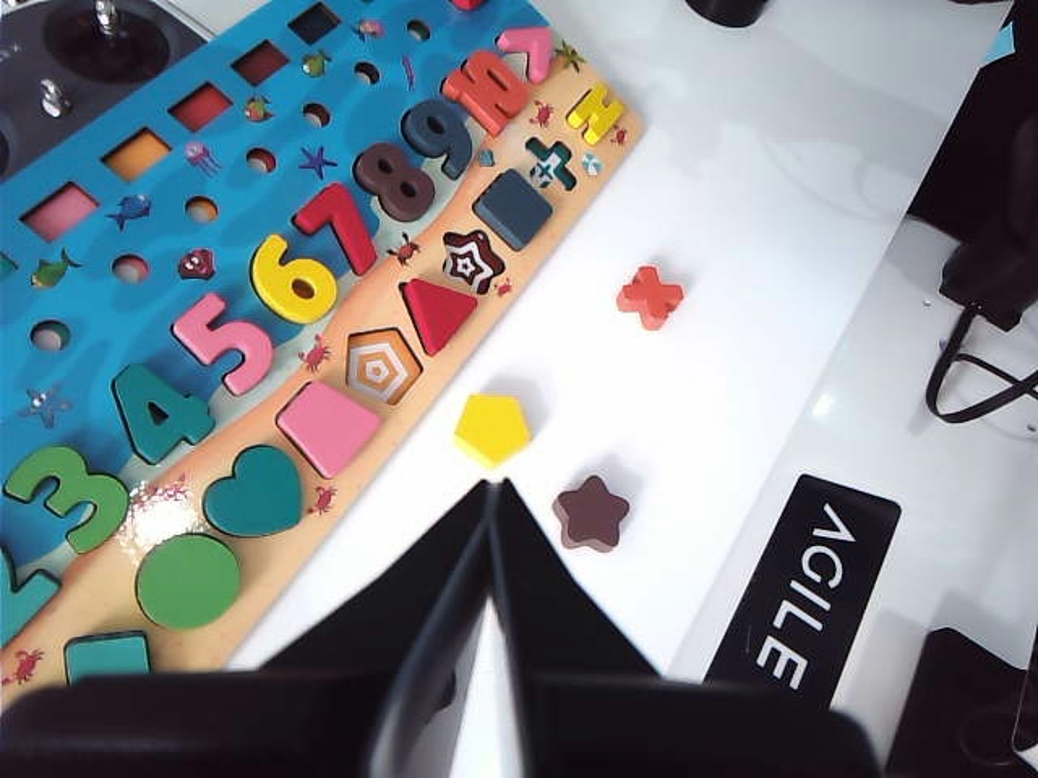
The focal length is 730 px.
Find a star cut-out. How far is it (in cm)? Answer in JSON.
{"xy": [589, 511], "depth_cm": 39.6}
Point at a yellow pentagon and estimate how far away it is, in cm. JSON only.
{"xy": [492, 430], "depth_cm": 40.1}
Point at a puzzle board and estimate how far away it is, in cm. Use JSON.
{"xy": [247, 284], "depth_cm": 37.4}
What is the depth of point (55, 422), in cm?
32.2
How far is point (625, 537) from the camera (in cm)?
41.0
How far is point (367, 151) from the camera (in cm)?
42.4
